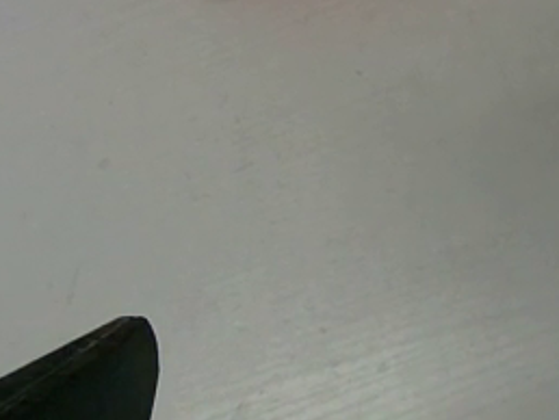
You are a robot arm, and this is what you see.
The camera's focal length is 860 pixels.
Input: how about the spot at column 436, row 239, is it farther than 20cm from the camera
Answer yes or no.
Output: yes
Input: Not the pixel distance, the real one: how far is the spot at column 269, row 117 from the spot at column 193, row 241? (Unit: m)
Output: about 0.066m
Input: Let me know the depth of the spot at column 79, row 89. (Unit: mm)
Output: about 432mm
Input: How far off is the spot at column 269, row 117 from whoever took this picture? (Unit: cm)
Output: about 39.6cm
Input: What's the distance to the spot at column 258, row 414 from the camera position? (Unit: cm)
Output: about 36.5cm
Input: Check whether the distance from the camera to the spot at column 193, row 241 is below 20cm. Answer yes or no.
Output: no
